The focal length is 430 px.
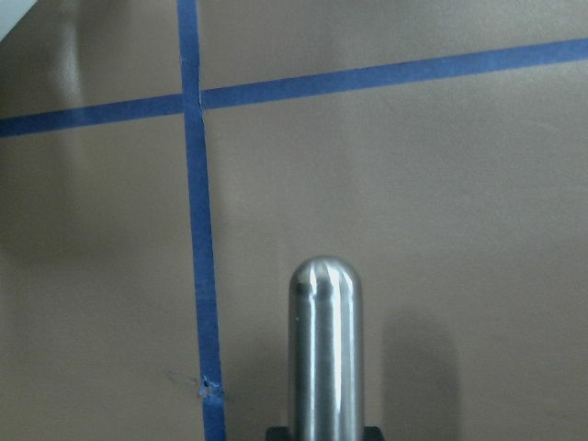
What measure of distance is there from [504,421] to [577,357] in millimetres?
40

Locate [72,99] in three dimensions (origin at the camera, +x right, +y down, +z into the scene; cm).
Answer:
(-11.1, -6.2, 21.3)

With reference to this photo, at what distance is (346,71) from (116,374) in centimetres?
17.6

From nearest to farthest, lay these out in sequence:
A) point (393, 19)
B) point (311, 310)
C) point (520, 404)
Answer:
point (311, 310) < point (520, 404) < point (393, 19)

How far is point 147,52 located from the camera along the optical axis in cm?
21.0

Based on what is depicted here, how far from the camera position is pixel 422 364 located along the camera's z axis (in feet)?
0.594

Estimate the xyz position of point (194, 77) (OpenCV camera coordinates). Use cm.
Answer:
(-4.8, -7.0, 20.6)

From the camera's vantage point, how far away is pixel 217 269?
196 millimetres

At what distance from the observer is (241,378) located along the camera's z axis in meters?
0.191

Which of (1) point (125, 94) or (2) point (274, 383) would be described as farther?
(1) point (125, 94)

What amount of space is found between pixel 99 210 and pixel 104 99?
5.5 cm

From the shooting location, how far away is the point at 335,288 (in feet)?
0.531

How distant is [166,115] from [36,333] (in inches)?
4.81

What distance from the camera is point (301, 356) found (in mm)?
147

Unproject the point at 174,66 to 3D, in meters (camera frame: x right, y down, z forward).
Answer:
(-0.059, -0.076, 0.208)

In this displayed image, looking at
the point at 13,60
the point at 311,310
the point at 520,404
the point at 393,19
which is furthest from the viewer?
the point at 13,60

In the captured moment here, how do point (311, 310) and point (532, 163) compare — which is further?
point (532, 163)

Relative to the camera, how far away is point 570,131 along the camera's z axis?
7.23 inches

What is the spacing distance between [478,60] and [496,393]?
14.5 centimetres

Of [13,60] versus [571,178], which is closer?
[571,178]

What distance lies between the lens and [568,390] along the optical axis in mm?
174

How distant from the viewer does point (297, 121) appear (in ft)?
0.650

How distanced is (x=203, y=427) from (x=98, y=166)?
13.2 centimetres
